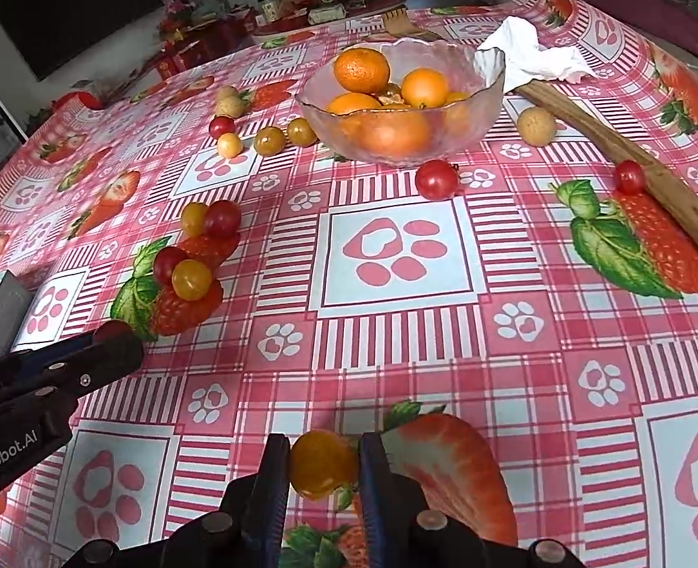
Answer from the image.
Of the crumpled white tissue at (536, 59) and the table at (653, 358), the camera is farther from the crumpled white tissue.
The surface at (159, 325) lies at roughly 190 millimeters from the camera.
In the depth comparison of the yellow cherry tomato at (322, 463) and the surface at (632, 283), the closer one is the yellow cherry tomato at (322, 463).
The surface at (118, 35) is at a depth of 2301 millimeters.
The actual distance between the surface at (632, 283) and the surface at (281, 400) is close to 159 millimeters.
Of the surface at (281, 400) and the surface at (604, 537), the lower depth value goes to the surface at (604, 537).
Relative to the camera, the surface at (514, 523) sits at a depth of 99 millimeters.
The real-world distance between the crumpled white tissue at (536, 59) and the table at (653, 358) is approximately 239 millimeters.
